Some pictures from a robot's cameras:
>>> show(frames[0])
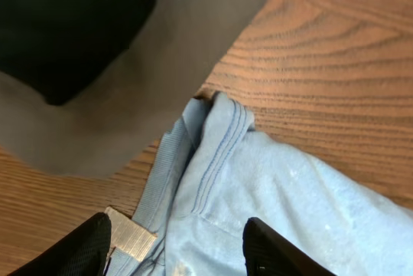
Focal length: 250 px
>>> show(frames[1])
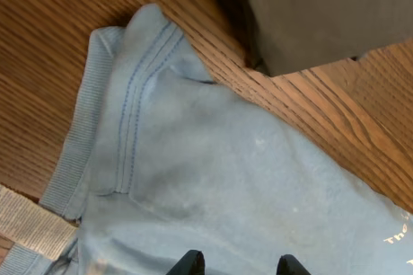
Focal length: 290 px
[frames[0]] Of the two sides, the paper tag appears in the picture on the left.
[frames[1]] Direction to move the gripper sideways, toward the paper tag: left.
